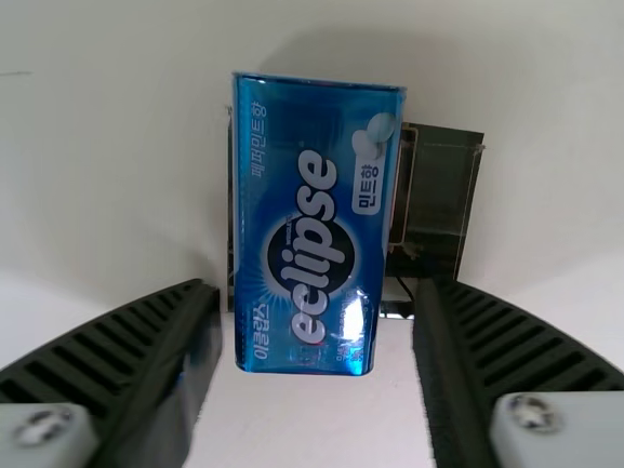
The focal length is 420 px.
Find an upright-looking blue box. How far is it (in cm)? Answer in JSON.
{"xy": [316, 143], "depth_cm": 9.4}
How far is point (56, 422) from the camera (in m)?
0.064
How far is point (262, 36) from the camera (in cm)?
10.5
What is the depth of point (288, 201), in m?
0.098
